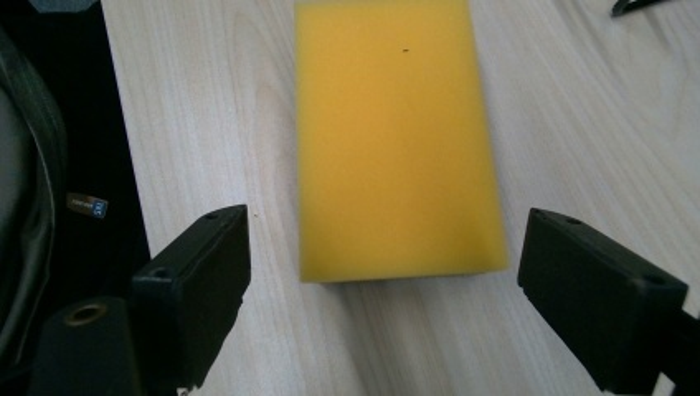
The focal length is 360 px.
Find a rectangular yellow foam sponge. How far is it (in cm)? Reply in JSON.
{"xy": [400, 210], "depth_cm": 12.3}
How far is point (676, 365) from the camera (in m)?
0.061
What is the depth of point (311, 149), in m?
0.129
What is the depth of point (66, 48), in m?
0.293
